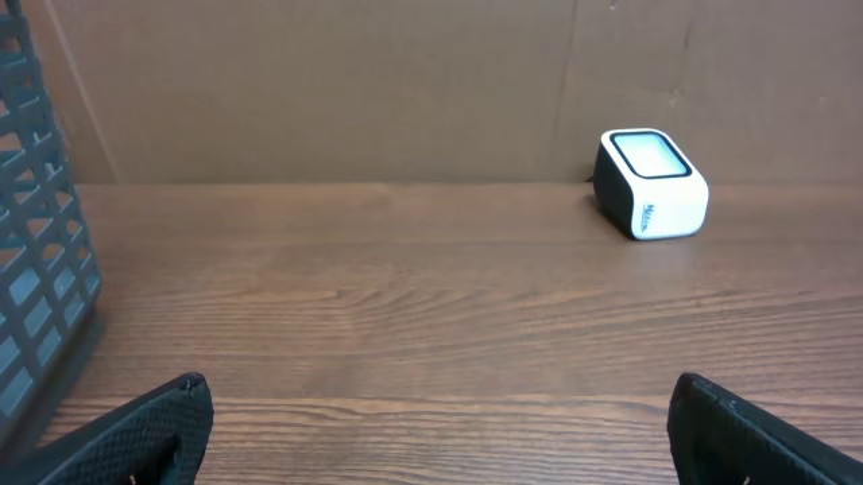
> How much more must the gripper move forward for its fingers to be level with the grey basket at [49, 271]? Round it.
17 cm
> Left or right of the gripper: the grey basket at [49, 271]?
Left
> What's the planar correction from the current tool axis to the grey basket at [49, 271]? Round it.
25 cm to the left; 7 cm down
